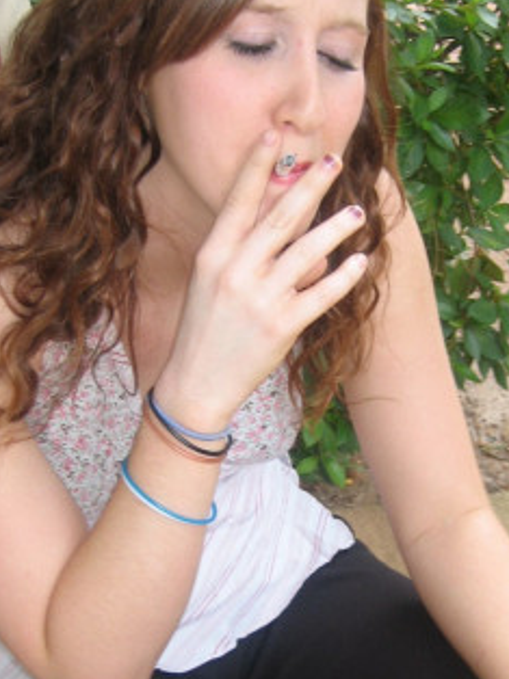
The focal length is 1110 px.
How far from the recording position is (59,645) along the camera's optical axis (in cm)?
110

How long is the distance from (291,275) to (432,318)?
18.6 inches

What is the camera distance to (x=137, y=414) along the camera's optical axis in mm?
1351

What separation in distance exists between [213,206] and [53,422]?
13.0 inches

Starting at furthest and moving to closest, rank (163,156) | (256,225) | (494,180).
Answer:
(494,180), (163,156), (256,225)

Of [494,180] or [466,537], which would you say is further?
[494,180]

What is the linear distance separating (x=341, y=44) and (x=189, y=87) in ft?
0.57

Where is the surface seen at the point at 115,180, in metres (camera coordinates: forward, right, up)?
(1.28, -0.15, 0.18)

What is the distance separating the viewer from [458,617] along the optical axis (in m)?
1.33

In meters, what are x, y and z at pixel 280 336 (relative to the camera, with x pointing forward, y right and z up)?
(1.06, 0.02, 0.00)

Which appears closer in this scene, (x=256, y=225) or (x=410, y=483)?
(x=256, y=225)

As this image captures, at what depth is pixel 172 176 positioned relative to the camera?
1.32 metres

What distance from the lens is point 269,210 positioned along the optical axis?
44.0 inches

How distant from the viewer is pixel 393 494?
4.80ft

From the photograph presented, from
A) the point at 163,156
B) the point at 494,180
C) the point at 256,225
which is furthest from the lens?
the point at 494,180

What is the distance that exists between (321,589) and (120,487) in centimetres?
45

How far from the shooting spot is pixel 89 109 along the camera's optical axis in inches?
49.6

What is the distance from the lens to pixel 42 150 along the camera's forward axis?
51.6 inches

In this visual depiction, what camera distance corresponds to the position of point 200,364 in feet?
3.49

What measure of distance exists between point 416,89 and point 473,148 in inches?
6.3

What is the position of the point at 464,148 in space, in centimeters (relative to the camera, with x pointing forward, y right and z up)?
(205, 38, 35)

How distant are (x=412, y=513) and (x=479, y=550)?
0.11 meters

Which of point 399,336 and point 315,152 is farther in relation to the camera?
point 399,336
